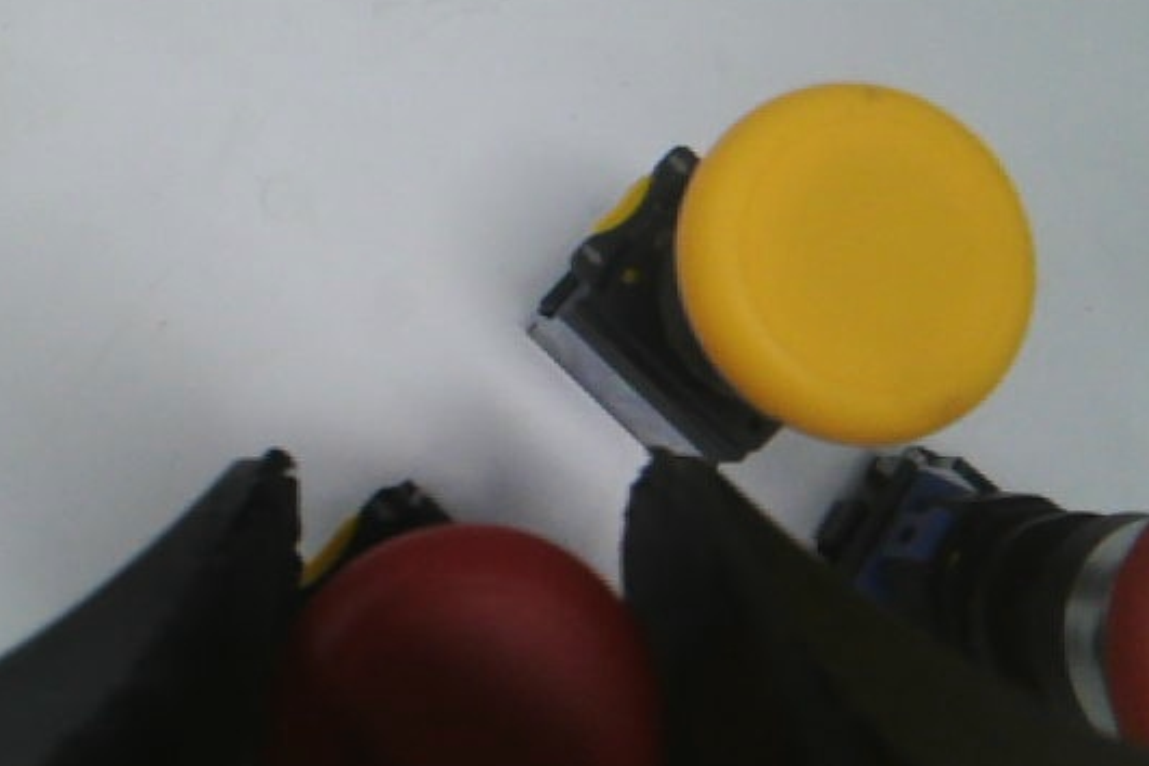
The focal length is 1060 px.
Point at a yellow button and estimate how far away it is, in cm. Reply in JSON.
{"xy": [857, 245], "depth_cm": 11.2}
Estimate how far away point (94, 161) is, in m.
0.178
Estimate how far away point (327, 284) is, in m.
0.180
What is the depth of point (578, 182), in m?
0.190
